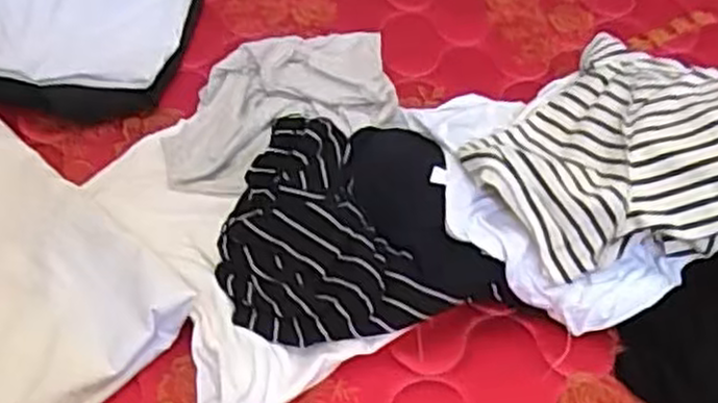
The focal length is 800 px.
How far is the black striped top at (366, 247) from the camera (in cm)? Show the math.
Opposite edges: (216, 268), (503, 268)
True span ≈ 24.3 cm
Span in pixels = 503 − 216 = 287 px
Depth = focal length × true span / span in pixels = 800 × 24.3 / 287 = 67.7 cm
